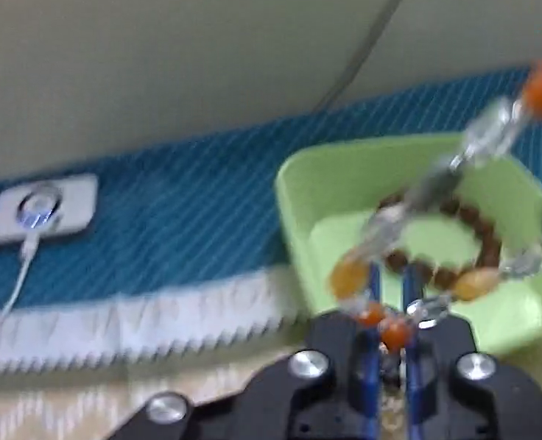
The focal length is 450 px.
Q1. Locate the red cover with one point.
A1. not found

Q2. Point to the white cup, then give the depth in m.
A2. no white cup visible

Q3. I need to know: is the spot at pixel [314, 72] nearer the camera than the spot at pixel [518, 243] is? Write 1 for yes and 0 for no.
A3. 0

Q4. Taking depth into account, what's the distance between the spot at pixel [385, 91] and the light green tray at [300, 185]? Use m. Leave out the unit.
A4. 0.176

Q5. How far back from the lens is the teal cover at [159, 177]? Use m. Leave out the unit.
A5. 0.351

